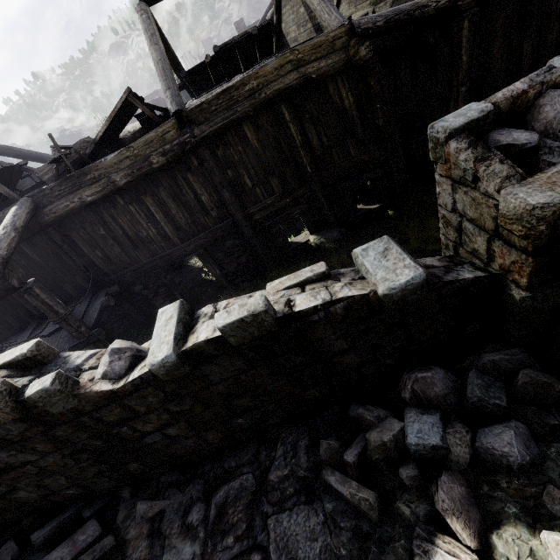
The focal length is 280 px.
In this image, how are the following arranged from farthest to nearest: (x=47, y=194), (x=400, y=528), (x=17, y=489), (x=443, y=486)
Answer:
(x=47, y=194), (x=17, y=489), (x=400, y=528), (x=443, y=486)

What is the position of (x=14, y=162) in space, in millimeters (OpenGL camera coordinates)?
(-45673, 20241, -48156)

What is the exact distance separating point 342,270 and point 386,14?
6951 millimetres

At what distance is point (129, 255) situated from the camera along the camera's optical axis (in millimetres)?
8633

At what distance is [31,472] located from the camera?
3.72 metres

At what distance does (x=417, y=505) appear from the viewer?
2.70 m

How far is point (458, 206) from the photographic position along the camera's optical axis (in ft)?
9.98

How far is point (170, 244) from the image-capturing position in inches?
340

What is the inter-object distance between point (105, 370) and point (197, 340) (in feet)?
4.25

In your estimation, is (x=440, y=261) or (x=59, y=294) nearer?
(x=440, y=261)

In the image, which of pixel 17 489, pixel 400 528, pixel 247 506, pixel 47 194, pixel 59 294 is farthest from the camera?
pixel 59 294

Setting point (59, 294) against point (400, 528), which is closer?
point (400, 528)

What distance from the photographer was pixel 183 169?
7617 millimetres

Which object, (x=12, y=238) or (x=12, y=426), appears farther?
(x=12, y=238)

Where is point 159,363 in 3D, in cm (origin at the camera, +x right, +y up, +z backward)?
(-119, -83, -277)

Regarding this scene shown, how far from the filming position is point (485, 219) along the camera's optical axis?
2715 millimetres

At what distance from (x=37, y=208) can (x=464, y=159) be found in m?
9.61

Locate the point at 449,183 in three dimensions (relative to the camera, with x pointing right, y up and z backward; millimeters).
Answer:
(1815, 1037, -3002)

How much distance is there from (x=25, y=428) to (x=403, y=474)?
419cm

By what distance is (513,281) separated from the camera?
9.01 ft

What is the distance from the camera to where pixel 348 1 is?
11.1 meters

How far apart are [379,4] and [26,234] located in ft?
43.3

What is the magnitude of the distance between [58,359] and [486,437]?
15.7 ft
